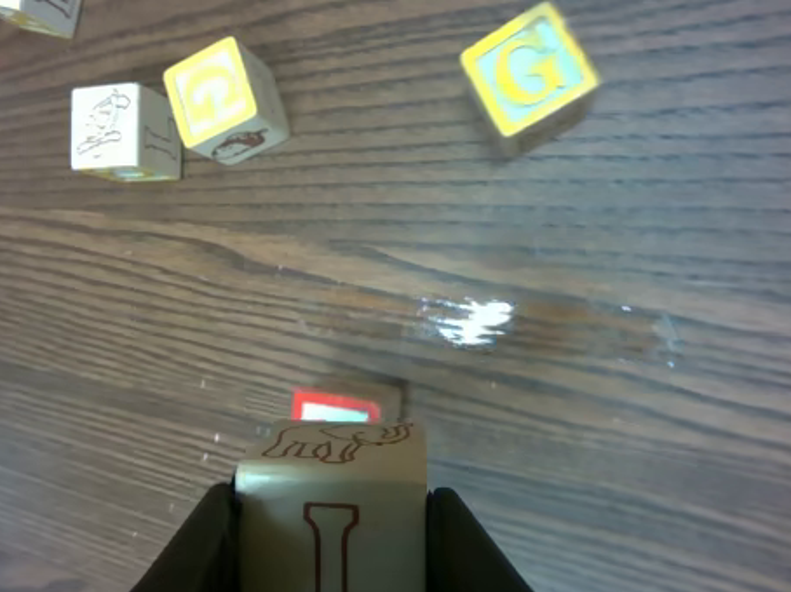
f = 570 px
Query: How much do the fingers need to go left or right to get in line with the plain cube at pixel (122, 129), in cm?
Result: Left by 8.5 cm.
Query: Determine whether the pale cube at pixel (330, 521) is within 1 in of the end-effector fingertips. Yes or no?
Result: Yes.
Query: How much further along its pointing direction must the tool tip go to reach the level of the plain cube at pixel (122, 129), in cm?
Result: Approx. 14.2 cm.
